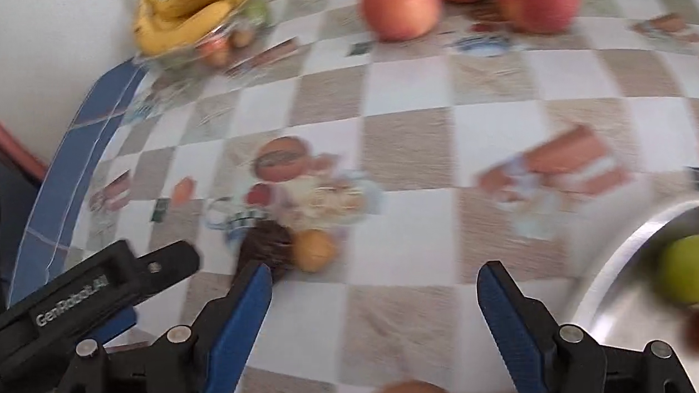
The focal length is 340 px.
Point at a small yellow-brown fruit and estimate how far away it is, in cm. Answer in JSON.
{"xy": [313, 250], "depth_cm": 19.7}
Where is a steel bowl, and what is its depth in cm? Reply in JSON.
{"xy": [613, 295], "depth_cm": 14.0}
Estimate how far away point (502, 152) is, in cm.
21.1
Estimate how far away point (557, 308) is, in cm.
15.8
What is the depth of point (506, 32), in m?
0.271
